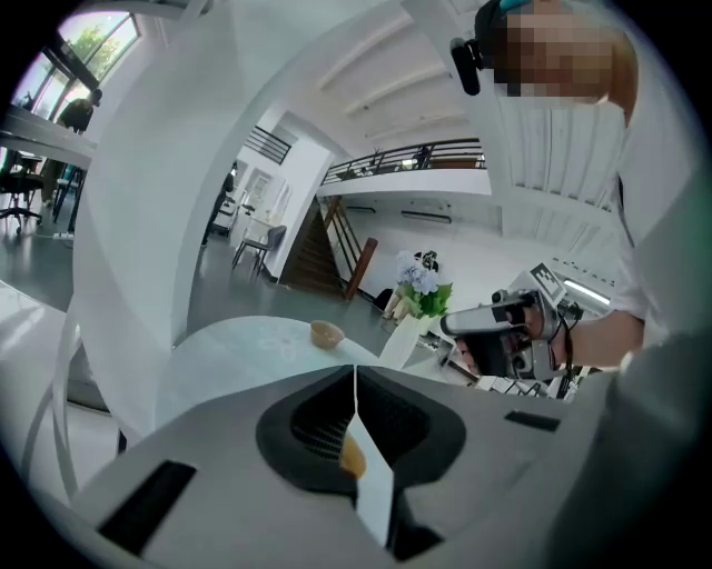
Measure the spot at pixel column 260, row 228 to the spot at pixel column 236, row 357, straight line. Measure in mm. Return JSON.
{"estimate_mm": 2613}

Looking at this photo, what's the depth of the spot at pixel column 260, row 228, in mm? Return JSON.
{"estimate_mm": 2369}

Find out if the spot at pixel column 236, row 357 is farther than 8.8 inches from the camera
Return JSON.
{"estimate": true}

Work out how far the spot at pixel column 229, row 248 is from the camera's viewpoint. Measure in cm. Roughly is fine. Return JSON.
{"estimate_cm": 285}

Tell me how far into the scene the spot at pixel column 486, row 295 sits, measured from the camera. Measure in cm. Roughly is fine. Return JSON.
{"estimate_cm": 254}

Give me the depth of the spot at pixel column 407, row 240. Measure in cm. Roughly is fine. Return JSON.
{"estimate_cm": 374}

